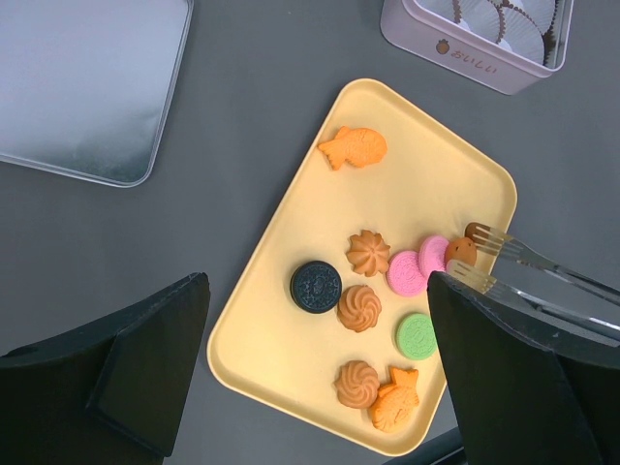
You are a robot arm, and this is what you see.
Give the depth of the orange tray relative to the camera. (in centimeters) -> approx. 32.6 centimetres
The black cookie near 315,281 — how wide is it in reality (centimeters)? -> approx. 4.5 centimetres
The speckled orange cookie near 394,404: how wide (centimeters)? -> approx. 3.7 centimetres
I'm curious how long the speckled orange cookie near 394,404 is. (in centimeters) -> approx. 5.9 centimetres
